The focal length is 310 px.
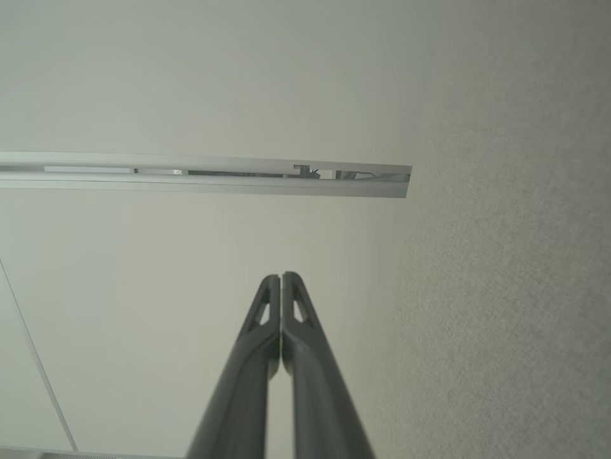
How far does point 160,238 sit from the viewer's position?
0.726 m

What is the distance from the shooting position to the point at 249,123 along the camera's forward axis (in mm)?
668

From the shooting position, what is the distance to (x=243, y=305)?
77.5 centimetres

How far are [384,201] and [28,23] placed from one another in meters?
0.799

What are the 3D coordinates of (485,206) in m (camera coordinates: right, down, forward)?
(0.131, -0.016, 0.242)

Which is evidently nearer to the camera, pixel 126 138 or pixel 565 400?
pixel 565 400

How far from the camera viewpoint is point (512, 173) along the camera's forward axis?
219 millimetres

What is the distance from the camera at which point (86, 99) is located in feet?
2.056

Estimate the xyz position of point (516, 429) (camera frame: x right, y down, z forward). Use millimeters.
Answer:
(126, 119, 186)

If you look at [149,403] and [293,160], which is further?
[149,403]

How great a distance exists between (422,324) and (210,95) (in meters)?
0.578

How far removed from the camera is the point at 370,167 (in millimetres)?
711

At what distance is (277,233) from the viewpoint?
2.429 ft

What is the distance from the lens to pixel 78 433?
87.8cm

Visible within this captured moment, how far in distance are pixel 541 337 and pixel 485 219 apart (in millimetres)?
91

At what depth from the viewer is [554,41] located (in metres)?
0.195

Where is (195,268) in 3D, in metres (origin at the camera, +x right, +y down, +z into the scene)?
(-0.273, 0.094, 0.753)

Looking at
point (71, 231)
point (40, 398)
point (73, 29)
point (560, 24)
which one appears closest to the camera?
point (560, 24)

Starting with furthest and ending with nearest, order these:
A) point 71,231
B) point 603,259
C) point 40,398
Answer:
point 40,398 > point 71,231 > point 603,259

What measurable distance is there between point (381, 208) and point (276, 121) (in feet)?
0.977

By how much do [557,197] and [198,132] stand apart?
2.083ft

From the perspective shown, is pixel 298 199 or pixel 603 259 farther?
pixel 298 199

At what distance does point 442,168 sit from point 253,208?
18.51 inches
